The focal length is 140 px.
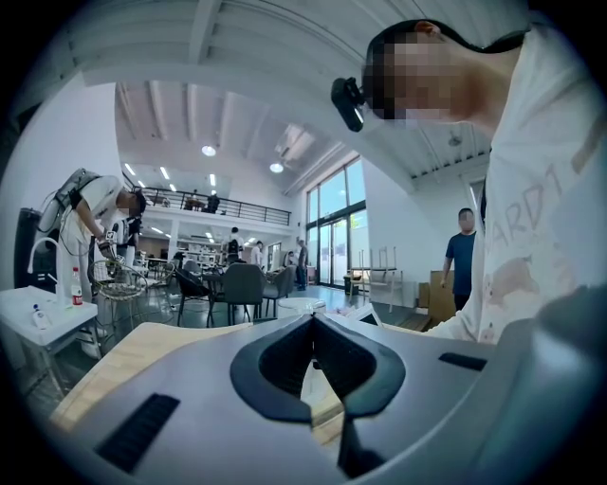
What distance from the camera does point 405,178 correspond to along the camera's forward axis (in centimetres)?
237.5

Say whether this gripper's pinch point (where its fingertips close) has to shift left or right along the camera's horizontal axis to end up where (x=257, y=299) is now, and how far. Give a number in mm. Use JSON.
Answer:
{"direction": "left", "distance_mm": 501}

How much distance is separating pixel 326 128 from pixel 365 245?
3.19 meters

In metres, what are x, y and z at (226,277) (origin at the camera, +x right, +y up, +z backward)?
(-0.758, -0.326, -1.227)

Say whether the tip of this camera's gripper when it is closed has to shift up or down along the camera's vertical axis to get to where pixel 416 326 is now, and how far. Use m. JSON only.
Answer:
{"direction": "down", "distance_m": 1.344}

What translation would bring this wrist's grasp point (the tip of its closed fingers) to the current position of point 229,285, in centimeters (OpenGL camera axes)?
(-73.8, -35.7, -112.8)

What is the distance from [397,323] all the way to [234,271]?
263.4 cm

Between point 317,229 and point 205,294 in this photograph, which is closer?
point 205,294

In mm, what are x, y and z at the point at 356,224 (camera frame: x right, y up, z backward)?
(1511, 572, -4231)

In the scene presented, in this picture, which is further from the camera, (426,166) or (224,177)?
(224,177)

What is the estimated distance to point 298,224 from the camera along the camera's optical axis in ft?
18.96

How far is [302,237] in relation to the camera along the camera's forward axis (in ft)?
18.66

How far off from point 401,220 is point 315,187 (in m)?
3.85

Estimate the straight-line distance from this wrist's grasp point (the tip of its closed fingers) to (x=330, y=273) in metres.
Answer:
4.87

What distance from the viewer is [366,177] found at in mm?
3806

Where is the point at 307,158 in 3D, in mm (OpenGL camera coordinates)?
(40, 3213, -5001)

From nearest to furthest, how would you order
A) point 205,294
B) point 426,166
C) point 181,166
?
point 205,294 < point 426,166 < point 181,166

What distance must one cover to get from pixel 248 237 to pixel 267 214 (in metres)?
1.24

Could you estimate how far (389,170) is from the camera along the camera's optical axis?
215.3 centimetres

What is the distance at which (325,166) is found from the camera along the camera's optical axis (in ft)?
15.63

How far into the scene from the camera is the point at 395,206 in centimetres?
310.4

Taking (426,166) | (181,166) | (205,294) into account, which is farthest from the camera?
(181,166)

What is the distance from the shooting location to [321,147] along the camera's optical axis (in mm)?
4400

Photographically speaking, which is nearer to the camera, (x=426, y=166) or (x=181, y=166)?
(x=426, y=166)

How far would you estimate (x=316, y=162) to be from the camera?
4626mm

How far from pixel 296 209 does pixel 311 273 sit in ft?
9.07

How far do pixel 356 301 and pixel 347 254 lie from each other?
1573 mm
